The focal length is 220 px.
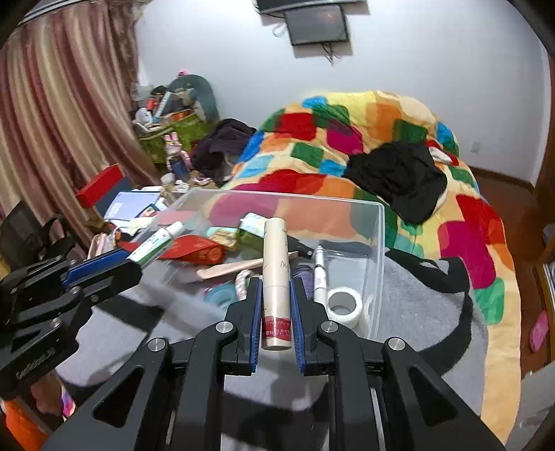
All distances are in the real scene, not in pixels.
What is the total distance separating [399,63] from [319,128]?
109.0 cm

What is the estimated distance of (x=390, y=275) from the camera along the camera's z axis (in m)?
0.213

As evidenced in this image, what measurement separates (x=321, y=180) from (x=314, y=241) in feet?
0.836

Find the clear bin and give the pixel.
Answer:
(378,244)

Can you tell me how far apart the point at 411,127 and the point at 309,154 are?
0.407m

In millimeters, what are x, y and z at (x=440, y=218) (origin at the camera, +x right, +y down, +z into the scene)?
(385, -20, 413)

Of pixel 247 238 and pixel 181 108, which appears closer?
pixel 247 238

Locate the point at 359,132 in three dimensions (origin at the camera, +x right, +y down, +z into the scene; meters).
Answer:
(0.295, -0.336, 0.700)

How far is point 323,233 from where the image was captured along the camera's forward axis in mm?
255

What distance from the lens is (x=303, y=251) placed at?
0.817 feet

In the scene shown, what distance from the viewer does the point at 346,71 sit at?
120.7 cm

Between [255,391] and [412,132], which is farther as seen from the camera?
[412,132]

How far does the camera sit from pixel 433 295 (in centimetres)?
18.1

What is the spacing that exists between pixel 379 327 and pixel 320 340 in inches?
5.53

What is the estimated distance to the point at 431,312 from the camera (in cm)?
17.0

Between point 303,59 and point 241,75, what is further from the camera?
point 241,75

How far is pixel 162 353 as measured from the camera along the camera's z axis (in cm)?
5.8

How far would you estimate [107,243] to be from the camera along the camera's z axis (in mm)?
641

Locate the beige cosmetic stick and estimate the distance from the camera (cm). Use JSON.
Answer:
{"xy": [276, 280], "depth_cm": 11.4}
